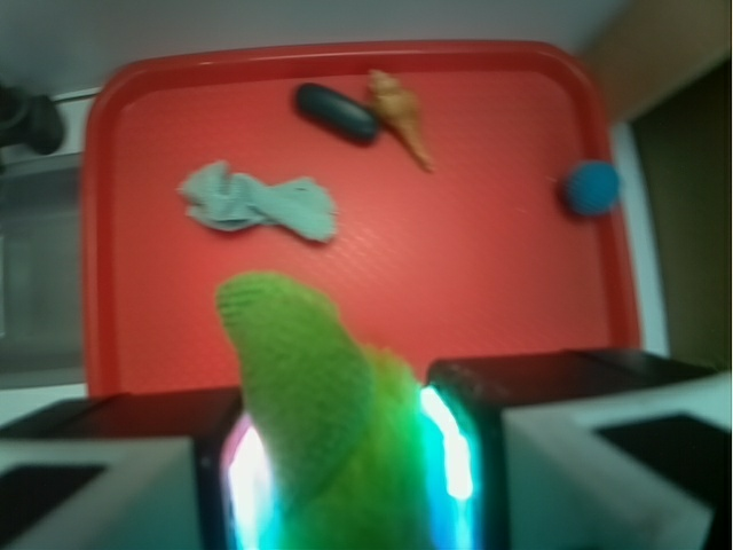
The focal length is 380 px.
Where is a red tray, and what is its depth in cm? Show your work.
Pixel: (464, 258)
Edge pixels: (84, 228), (557, 198)
Size in pixels = sqrt((557 - 84)^2 + (228 - 198)^2) = 474 px
Real size ≈ 35.2 cm
Distance = focal length * real size / size in pixels = 380 * 35.2 / 474 = 28.2 cm
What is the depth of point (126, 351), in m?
0.261
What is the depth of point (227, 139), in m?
0.276
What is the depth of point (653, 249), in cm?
29.4
